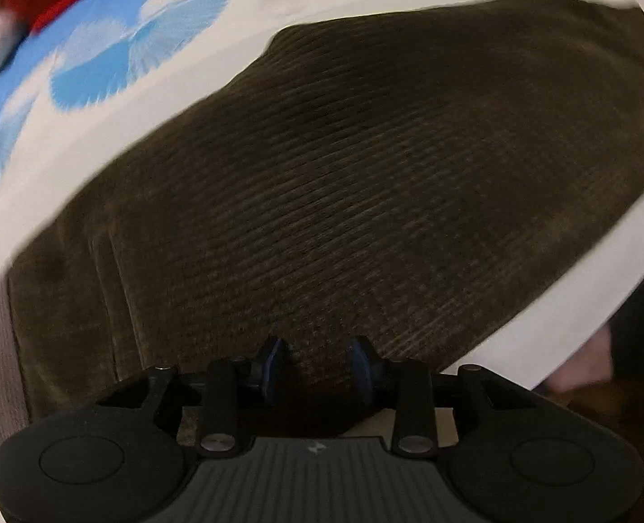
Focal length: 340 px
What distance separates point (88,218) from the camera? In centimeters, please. About 17.8 centimeters.
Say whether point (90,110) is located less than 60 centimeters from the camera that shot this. Yes.
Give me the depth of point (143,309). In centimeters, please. About 16.1 centimeters.
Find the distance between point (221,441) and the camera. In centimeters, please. About 6.1 centimeters.
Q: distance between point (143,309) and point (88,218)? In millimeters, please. About 78 millimeters.
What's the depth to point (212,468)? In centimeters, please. About 5.3 centimeters.
